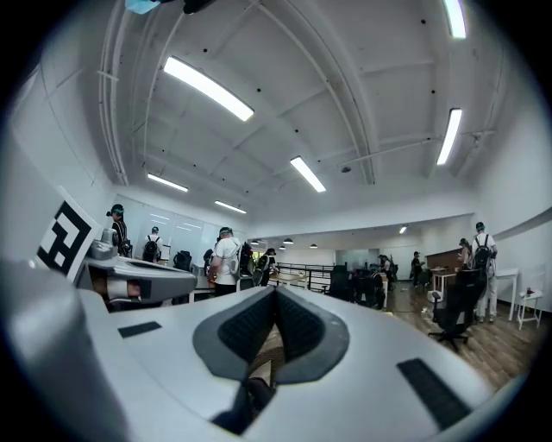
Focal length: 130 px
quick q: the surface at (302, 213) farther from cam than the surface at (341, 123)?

Yes

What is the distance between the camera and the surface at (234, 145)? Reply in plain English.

Around 281 cm.

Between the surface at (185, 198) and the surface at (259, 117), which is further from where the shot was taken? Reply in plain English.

The surface at (185, 198) is more distant.

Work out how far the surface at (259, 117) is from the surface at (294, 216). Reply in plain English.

Approximately 329 cm.

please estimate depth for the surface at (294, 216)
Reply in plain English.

467 cm or so.

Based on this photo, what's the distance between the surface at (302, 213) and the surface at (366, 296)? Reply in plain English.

About 311 cm, straight-line.

